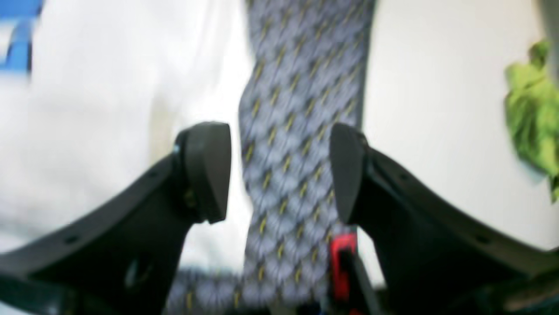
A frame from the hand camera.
> Report the depth value at the point at (128, 211). (in cm)
around 6.2 cm
> From this vantage point, how far off is the point at (416, 226)? (in cm)
around 6.4 cm
> distance camera the point at (127, 103)
(in cm)
around 17.5 cm
> So how far away from us is the point at (317, 228) in this picture? (in cm)
around 24.0 cm
> Report the depth value at the point at (264, 245). (in cm)
around 21.6 cm
> For this image, is the point at (544, 116) less than 100 cm away from the camera? Return a boolean.
true
> For the log: distance between the point at (128, 211) and the point at (426, 60)? (in cm)
around 40.8 cm
> distance camera the point at (426, 60)
(in cm)
around 34.4 cm
